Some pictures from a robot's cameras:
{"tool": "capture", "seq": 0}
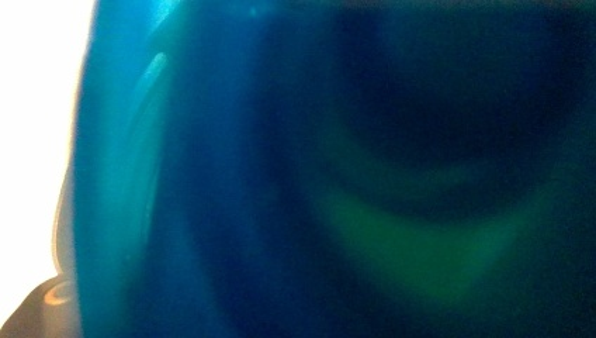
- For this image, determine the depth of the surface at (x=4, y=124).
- Approximately 9.3 inches.
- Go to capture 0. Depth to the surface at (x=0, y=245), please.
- Approximately 8.3 inches.
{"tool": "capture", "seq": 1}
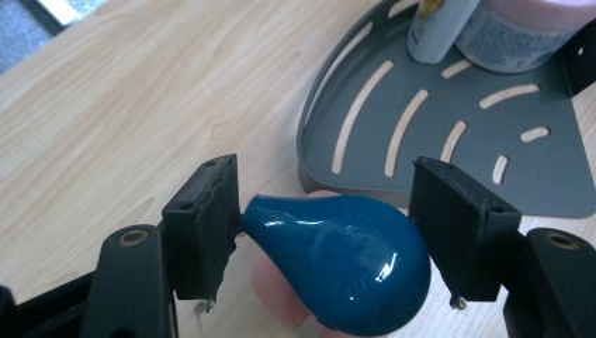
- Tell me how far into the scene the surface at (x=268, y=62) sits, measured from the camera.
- Approximately 10.8 inches.
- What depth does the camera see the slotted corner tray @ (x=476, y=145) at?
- Approximately 9.5 inches.
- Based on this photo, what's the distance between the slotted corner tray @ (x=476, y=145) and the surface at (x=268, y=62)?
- Approximately 7.4 inches.
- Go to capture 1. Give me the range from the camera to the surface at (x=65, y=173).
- Approximately 9.5 inches.
